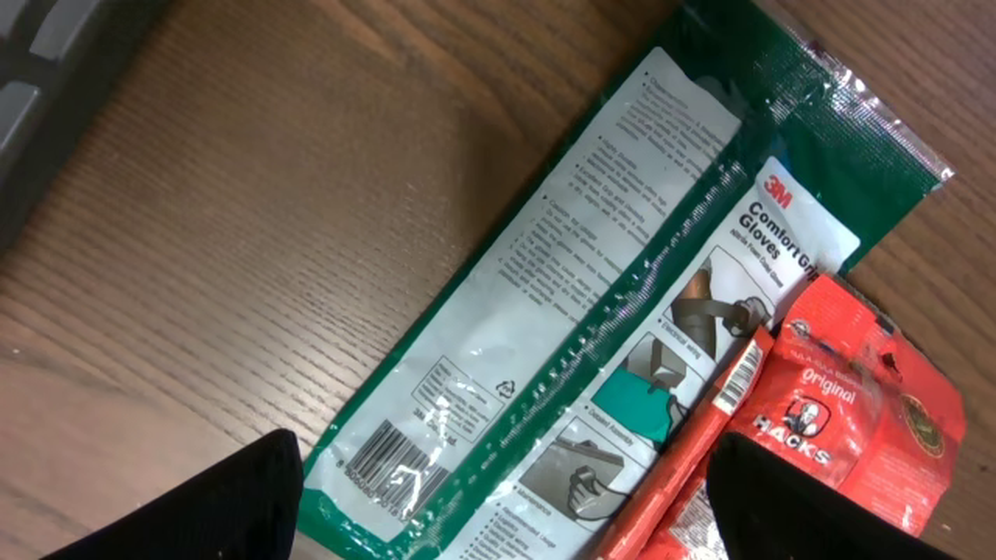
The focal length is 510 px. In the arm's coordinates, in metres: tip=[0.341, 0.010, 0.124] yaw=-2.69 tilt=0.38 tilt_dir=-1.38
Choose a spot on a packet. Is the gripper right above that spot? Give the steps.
Packet: pixel (738, 173)
Where the gripper would land: (469, 336)
Error right in the picture ~ 0.114 m
Error up in the picture ~ 0.070 m
Picture right, in the arm's axes = (cos(yaw), sin(yaw)) = (cos(-2.69), sin(-2.69)) = (-0.900, -0.436)
Picture up, in the arm's axes = (-sin(yaw), cos(yaw)) = (0.436, -0.900)
Move = error right * picture right + error up * picture up = 0.114 * (-0.900, -0.436) + 0.070 * (0.436, -0.900) = (-0.072, -0.113) m
Goal = tip + move = (0.341, 0.010) + (-0.072, -0.113) = (0.269, -0.103) m
Distance to move = sqrt((-0.072)**2 + (-0.113)**2) = 0.134 m
Lined up (within 0.02 m)? 0.134 >= 0.02, so no
